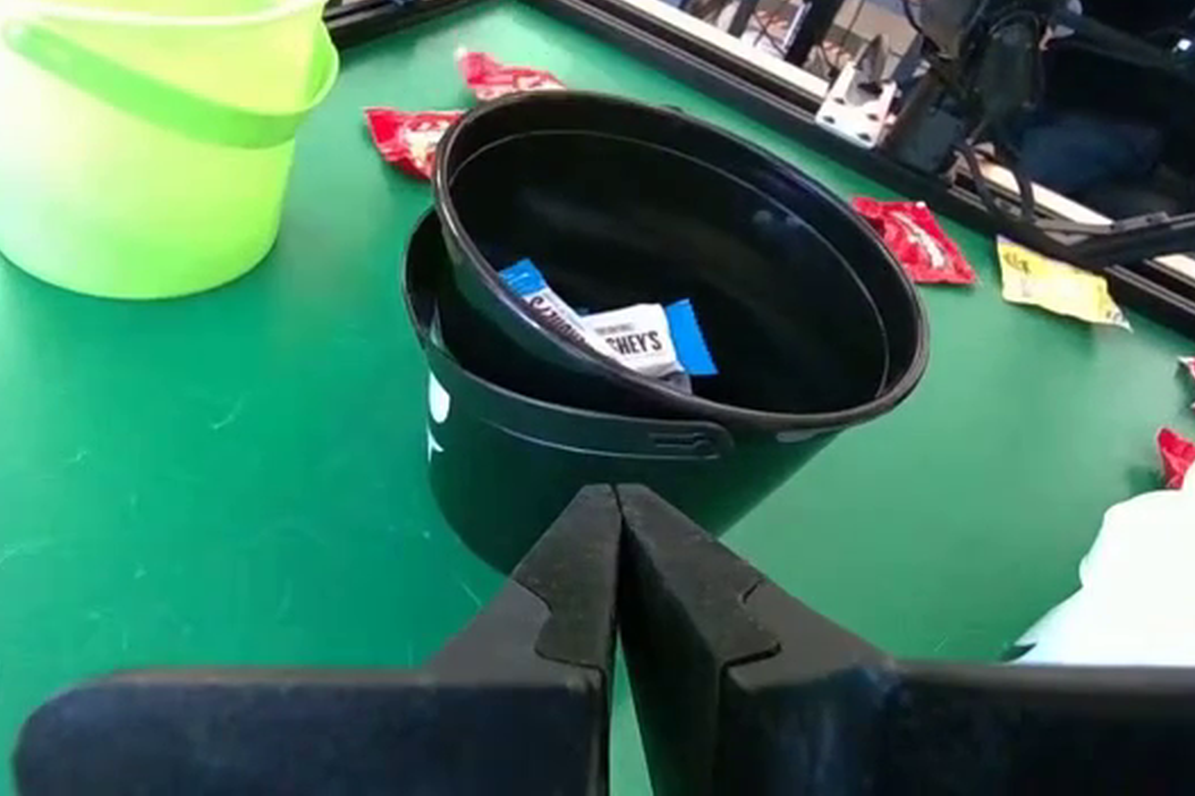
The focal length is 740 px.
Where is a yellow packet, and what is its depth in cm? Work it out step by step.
Pixel: (1044, 284)
Edges: (1000, 267), (1122, 315)
Apparent size = √((1122 - 1000)² + (315 - 267)²) = 131 px
Actual size ≈ 8.8 cm
Depth = focal length × actual size / apparent size = 740 × 8.8 / 131 = 49.7 cm
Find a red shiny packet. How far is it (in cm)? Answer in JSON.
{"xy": [908, 227], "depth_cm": 49.7}
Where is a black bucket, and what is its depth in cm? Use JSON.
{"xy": [590, 184], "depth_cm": 26.6}
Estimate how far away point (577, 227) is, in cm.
27.4
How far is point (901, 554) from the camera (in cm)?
30.4
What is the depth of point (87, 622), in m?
0.201
